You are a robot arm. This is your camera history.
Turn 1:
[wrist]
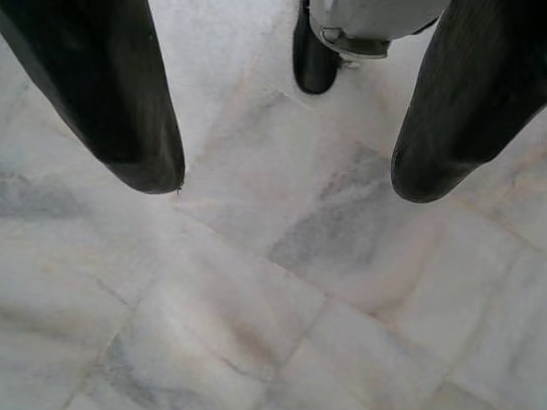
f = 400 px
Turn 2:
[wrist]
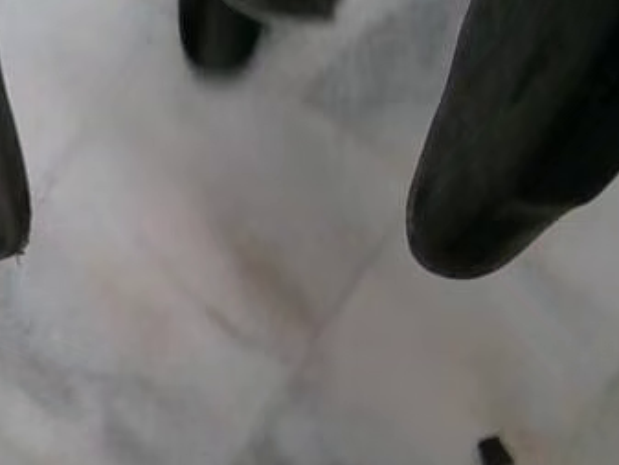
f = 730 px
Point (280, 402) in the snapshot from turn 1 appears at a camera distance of 716 mm.
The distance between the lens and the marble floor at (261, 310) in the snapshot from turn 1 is 692 mm.
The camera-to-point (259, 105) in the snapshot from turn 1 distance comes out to 642 mm.
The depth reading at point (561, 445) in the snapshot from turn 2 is 741 mm.
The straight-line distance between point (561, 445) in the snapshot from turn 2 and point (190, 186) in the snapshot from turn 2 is 445 mm.
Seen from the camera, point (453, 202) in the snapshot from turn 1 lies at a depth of 675 mm.
